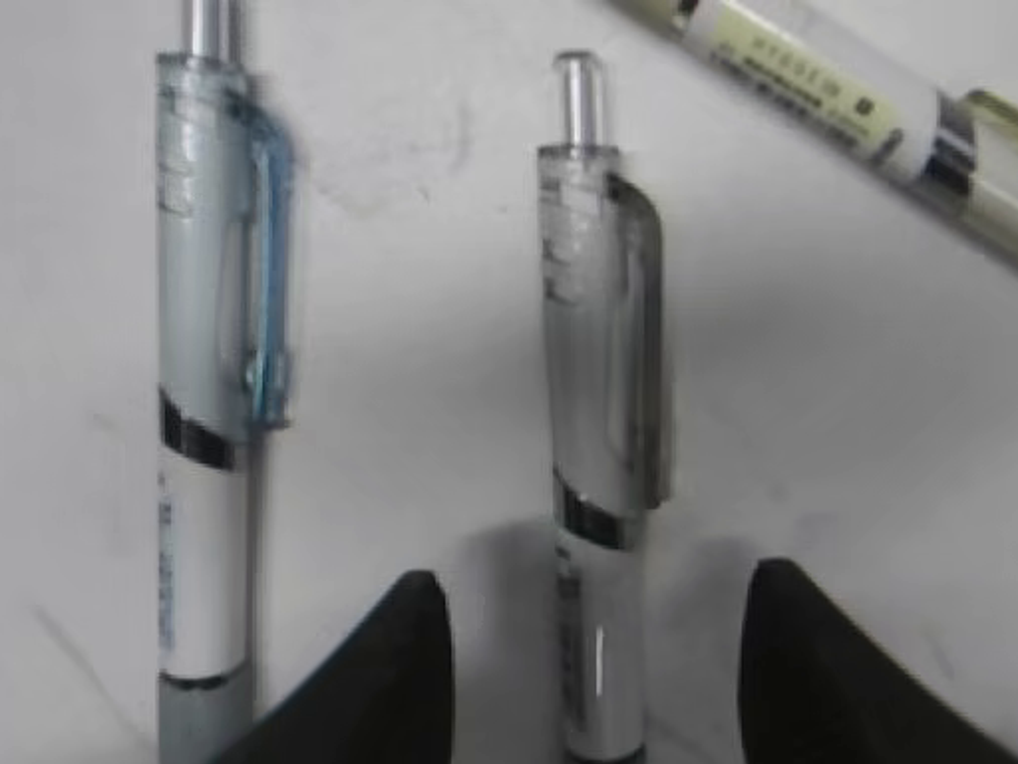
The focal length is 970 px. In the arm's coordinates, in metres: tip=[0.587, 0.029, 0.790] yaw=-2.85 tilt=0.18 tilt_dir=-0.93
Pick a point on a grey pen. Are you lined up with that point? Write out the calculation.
Grey pen: at (605, 398)
Spot straight below the gripper: (600, 609)
Offset right in the picture ≈ 0.000 m
Offset up in the picture ≈ 0.029 m
Picture right, in the arm's axes = (cos(yaw), sin(yaw)) = (cos(-2.85), sin(-2.85)) = (-0.958, -0.287)
Picture up, in the arm's axes = (-sin(yaw), cos(yaw)) = (0.287, -0.958)
Move = offset right × picture right + offset up × picture up = 0.000 × (-0.958, -0.287) + 0.029 × (0.287, -0.958) = (0.008, -0.028) m
Target = tip + move = (0.587, 0.029) + (0.008, -0.028) = (0.595, 0.001) m
Distance to move = √(0.008² + (-0.028)²) = 0.029 m
Lined up (within 0.02 m)? 0.029 ≥ 0.02, so no
